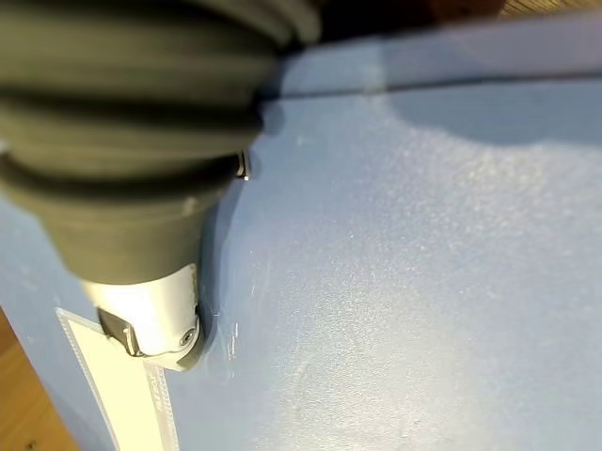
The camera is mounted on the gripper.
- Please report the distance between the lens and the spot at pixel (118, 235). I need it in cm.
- Close to 6.4 cm.
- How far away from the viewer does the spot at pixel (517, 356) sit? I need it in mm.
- Maybe 71 mm.
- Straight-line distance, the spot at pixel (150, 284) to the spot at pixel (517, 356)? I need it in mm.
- The distance is about 94 mm.
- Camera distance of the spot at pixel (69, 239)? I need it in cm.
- Roughly 7.6 cm from the viewpoint.
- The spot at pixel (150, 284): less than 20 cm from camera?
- yes
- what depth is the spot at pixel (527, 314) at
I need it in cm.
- Around 6.5 cm.
